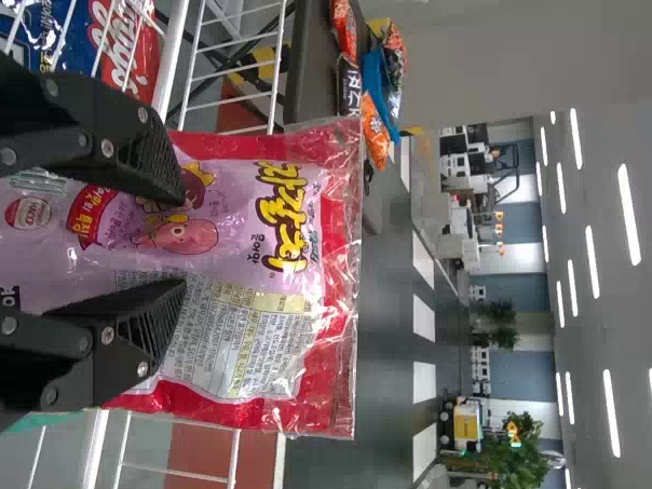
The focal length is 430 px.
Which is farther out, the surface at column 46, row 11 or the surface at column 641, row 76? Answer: surface at column 641, row 76
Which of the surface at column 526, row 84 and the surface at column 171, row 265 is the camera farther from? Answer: surface at column 526, row 84
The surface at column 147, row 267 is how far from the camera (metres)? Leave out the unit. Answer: 0.148
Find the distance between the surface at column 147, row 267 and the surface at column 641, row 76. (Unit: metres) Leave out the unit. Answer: 2.284
